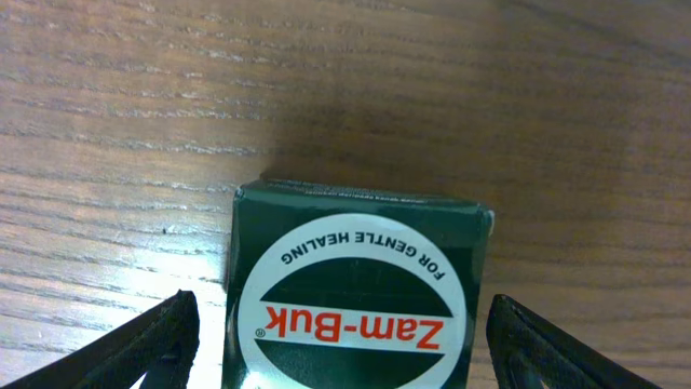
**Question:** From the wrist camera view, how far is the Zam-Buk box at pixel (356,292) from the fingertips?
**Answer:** approximately 0.018 m

